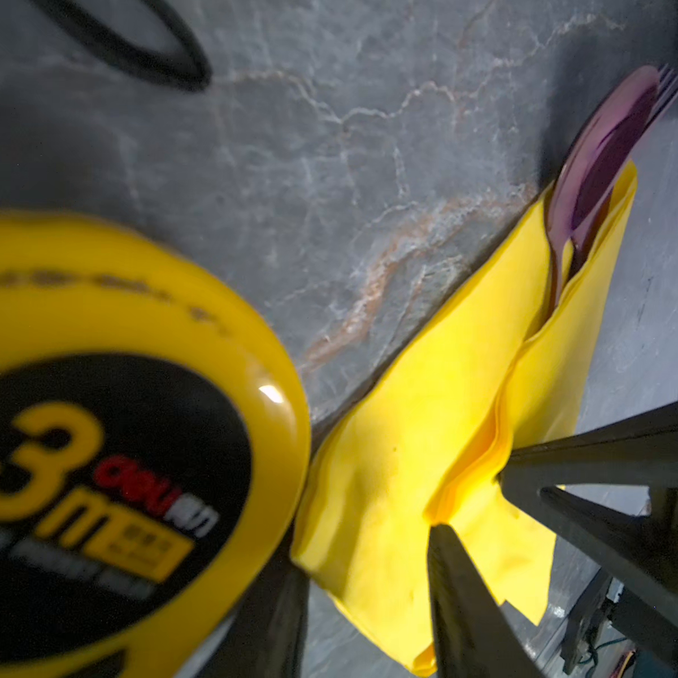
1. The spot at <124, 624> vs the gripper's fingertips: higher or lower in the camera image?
lower
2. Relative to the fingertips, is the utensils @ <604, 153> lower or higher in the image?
higher
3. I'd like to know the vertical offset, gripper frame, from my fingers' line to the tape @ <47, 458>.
6.1 centimetres up
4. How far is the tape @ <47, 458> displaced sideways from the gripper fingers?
3.0 centimetres to the left
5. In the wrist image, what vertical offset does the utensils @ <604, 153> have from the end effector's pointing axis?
8.1 centimetres up
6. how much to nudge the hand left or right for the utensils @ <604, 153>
8.6 centimetres to the right
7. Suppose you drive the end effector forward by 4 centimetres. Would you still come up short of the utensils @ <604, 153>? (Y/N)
Y
